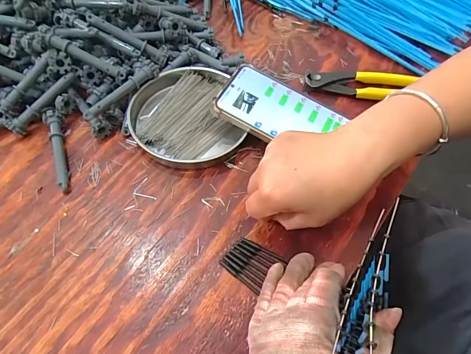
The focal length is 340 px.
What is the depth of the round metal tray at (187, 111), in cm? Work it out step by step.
Edge pixels: (130, 132), (247, 133)
Actual size ~ 13.0 cm
Size in the image = sqrt((247 - 130)**2 + (133 - 132)**2) = 117 px
Distance from the camera = focal length * actual size / size in the image = 340 * 13.0 / 117 = 37.8 cm
